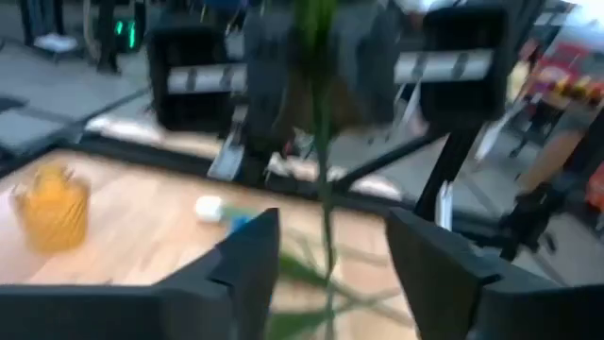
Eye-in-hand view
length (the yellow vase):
108 mm
